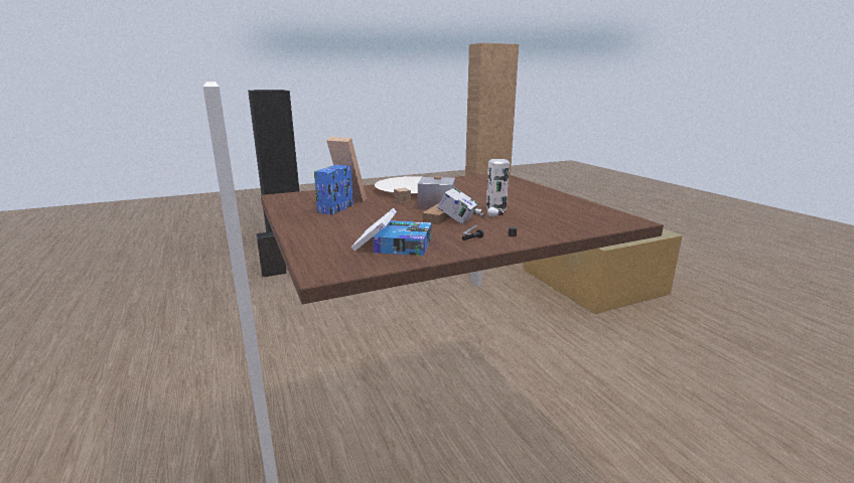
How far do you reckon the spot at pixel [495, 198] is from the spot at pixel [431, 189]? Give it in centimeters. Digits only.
17.0
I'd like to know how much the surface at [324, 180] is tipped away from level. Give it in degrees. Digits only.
90
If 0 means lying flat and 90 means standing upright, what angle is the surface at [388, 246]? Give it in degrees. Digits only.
90
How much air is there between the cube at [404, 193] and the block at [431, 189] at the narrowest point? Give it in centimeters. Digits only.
2.9
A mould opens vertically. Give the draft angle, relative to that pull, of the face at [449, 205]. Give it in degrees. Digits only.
0
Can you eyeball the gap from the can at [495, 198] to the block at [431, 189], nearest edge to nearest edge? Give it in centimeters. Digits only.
9.0
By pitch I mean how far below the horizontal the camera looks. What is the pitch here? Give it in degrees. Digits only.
20
